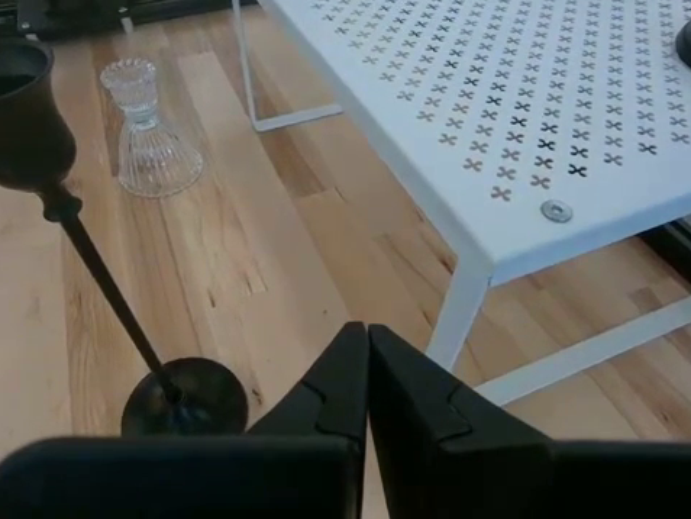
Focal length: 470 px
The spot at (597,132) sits 0.180 meters from the camera.
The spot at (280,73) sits 0.497 meters from the camera.
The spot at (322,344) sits 0.289 meters from the camera.
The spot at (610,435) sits 0.260 meters from the camera.
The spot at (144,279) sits 0.317 meters from the camera.
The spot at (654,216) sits 0.160 meters from the camera.
